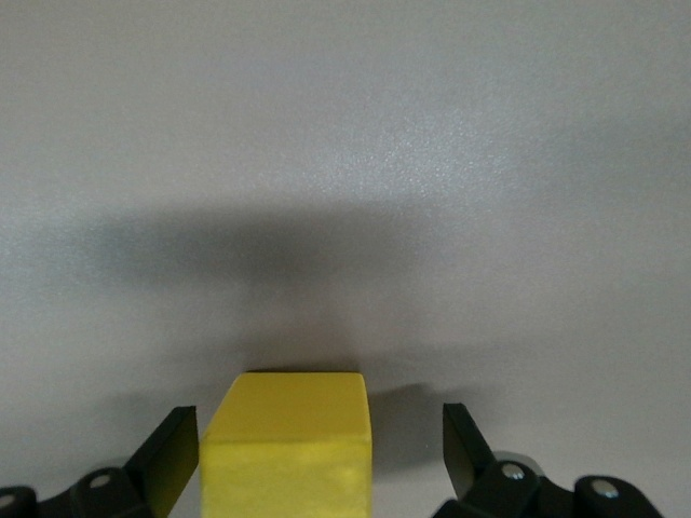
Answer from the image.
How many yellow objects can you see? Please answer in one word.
One
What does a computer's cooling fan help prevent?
Overheating
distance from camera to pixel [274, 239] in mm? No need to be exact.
Approximately 152 millimeters.
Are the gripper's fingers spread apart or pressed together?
Spread apart
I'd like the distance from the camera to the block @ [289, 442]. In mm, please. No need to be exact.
Approximately 118 millimeters.
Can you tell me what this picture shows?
A bright yellow block sits near the black fingers of a gripper, above a plain, slightly shiny grey surface with soft shadows.
